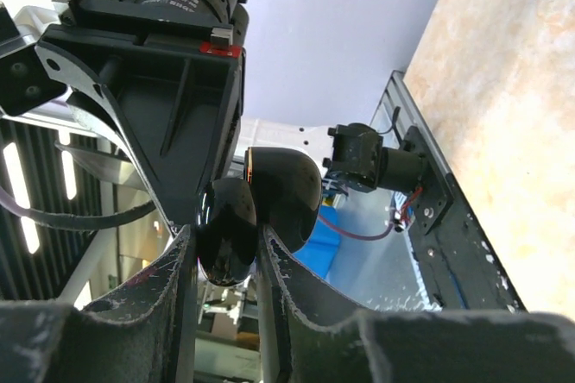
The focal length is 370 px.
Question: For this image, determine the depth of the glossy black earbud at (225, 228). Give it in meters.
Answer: 0.123

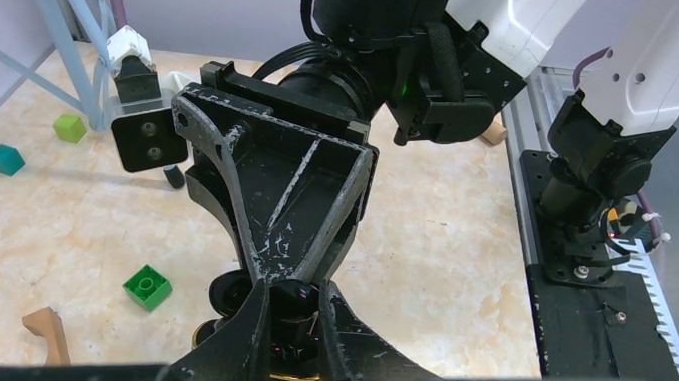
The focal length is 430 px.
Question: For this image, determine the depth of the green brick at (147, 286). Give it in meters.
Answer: 0.424

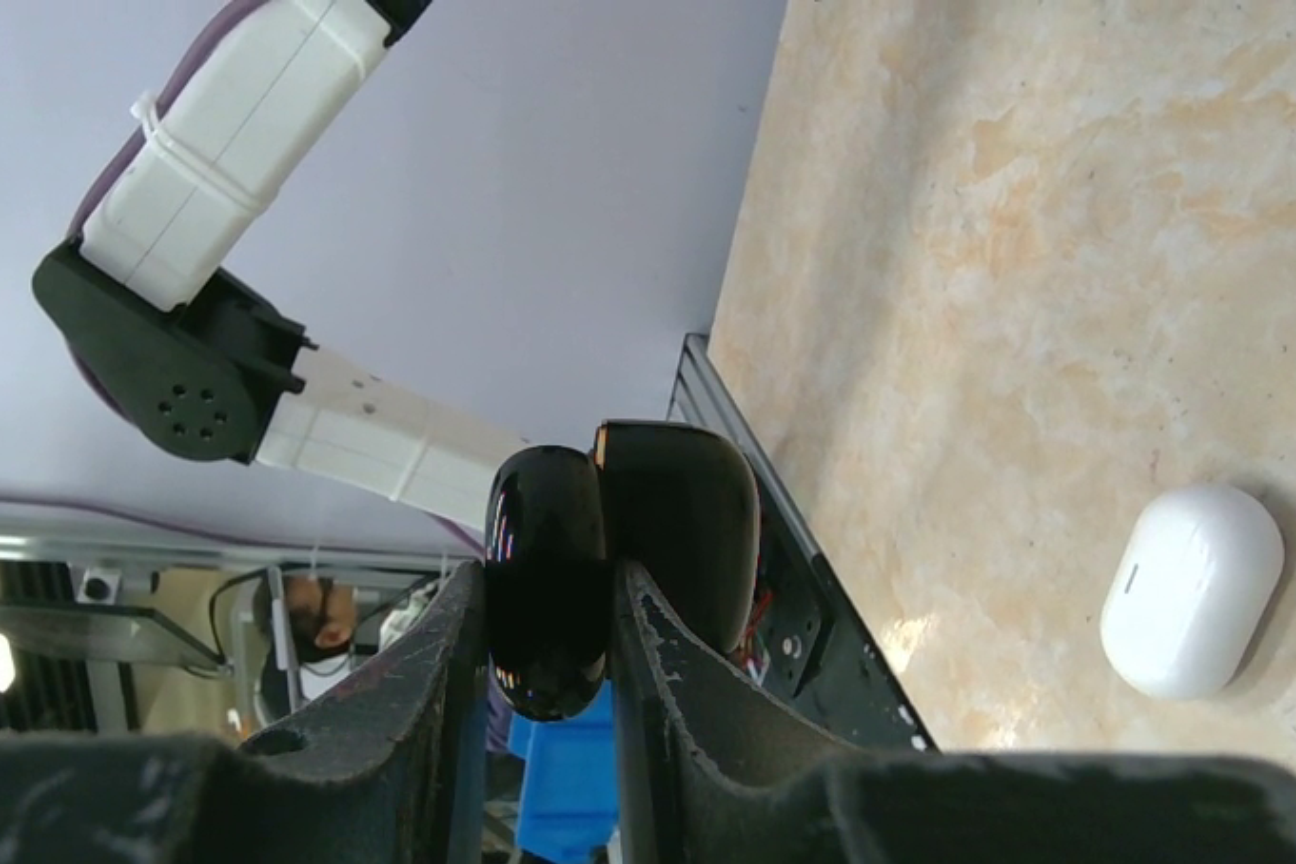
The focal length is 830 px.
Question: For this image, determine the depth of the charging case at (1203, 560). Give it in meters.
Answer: 0.228

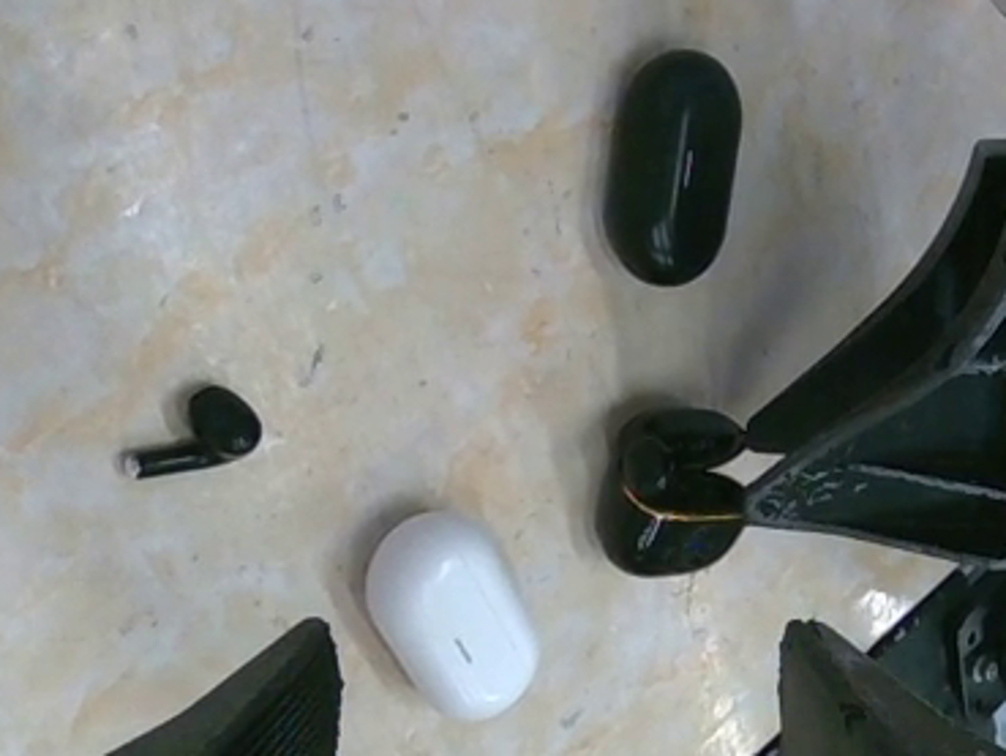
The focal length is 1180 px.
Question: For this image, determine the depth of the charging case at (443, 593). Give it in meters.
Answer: 0.315

